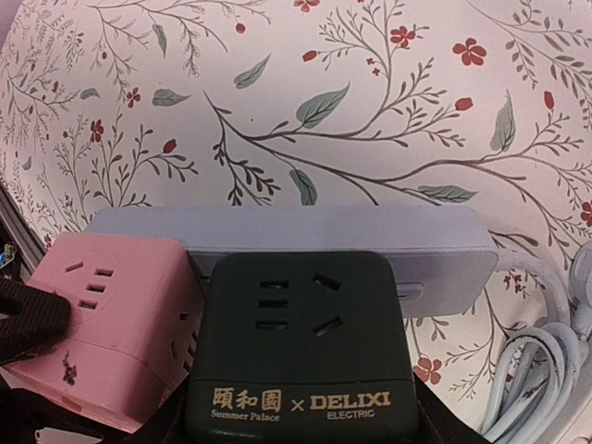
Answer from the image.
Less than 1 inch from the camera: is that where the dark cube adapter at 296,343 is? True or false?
false
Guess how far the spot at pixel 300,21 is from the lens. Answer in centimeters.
15.1 centimeters
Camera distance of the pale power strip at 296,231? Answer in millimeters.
108 millimeters
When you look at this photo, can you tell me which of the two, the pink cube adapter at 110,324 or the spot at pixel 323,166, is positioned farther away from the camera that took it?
the spot at pixel 323,166
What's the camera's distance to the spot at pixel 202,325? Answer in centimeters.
7.8 centimeters
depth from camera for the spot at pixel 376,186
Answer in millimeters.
149 millimeters
